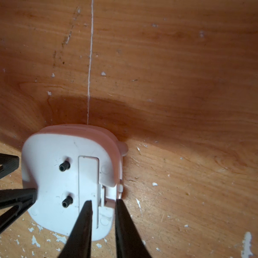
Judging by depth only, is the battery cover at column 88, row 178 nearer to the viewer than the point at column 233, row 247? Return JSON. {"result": true}
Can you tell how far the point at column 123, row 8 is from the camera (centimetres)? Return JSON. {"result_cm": 12.8}
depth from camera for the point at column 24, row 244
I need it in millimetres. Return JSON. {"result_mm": 186}
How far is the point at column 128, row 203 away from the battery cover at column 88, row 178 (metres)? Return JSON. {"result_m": 0.064}
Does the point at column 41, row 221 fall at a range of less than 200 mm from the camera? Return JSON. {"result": true}
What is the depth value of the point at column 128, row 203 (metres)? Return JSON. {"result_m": 0.158}
